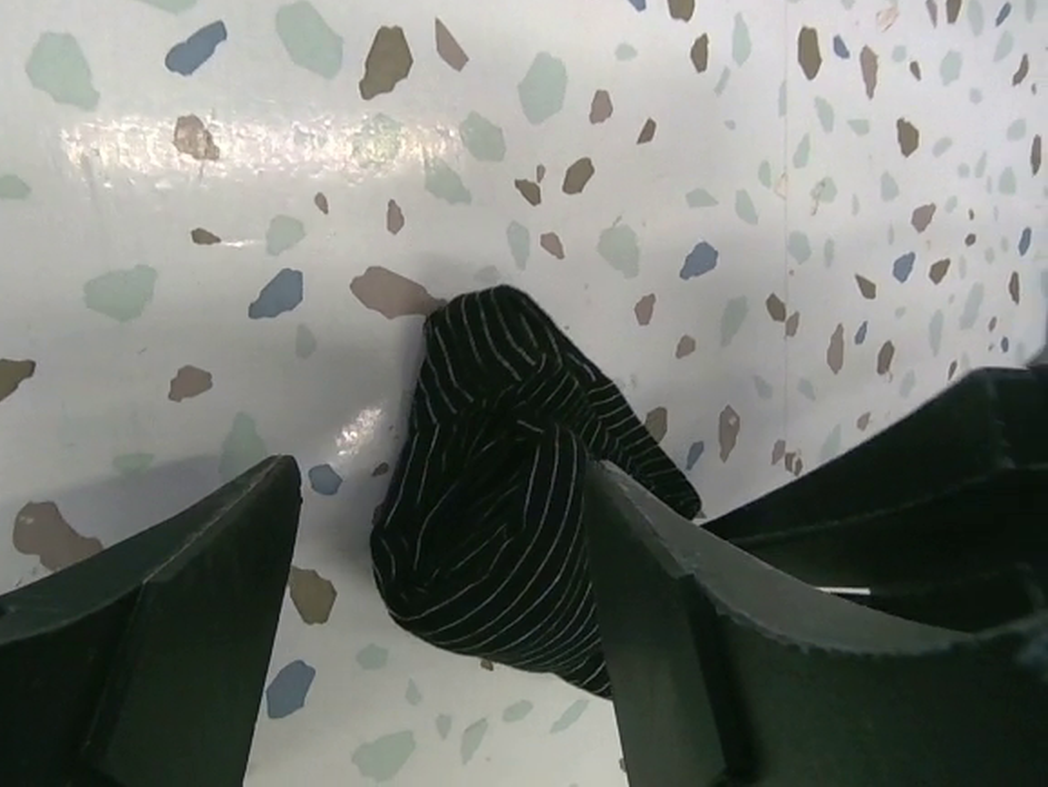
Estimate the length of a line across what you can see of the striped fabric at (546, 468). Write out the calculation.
Actual size ≈ 8.6 cm
Opposite edges: (490, 659), (580, 353)
Size in pixels = √((580 - 490)² + (659 - 353)²) = 319 px
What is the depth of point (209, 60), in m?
0.158
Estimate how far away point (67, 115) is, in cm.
14.5
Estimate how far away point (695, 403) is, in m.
0.255
